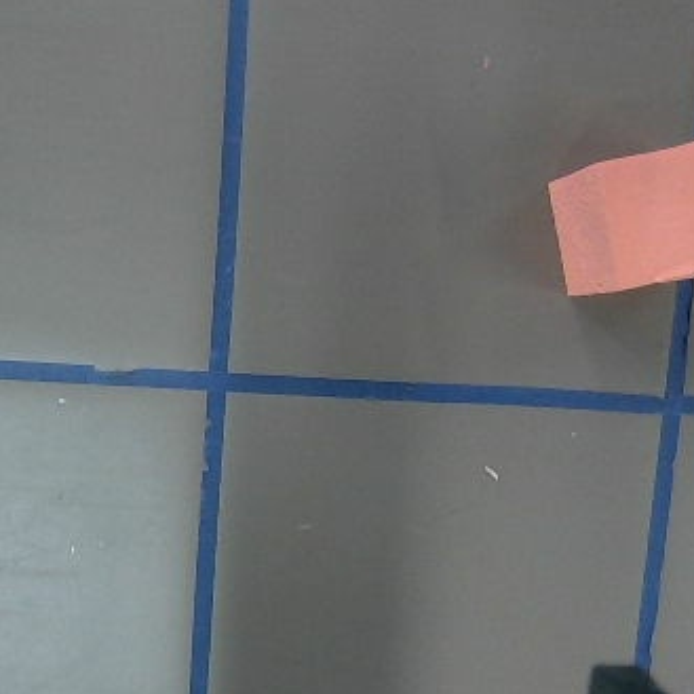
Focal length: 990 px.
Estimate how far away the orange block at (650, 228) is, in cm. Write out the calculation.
Physical span ~ 5.7 cm
Edge pixels: (637, 157), (660, 281)
Span in the image = sqrt((660 - 637)**2 + (281 - 157)**2) = 126 px
Distance = focal length * physical span / span in the image = 990 * 5.7 / 126 = 44.8 cm
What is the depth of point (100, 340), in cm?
50.8
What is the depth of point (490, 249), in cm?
50.8
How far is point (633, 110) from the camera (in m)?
0.501
